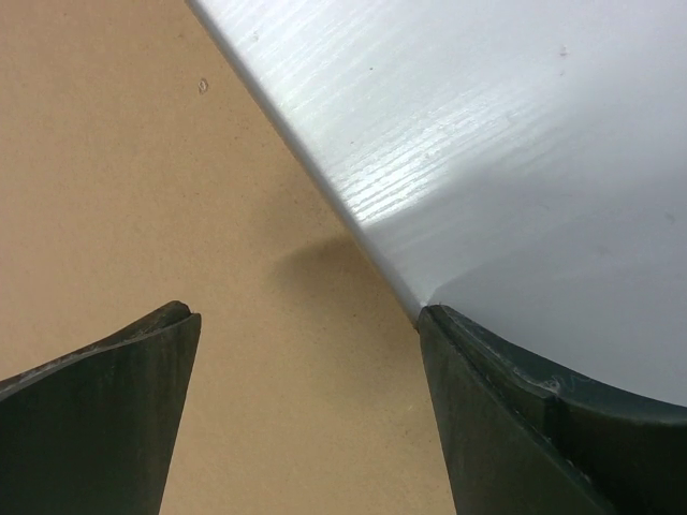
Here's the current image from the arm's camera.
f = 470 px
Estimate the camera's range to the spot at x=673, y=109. roughly 11.2 cm
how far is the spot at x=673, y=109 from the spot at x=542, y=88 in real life roughly 2.9 cm
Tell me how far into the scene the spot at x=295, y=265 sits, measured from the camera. roughly 17.0 cm
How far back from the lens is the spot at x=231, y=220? roughly 17.8 cm
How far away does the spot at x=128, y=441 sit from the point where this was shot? roughly 9.6 cm
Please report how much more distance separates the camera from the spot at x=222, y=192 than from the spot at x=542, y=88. roughly 5.4 cm
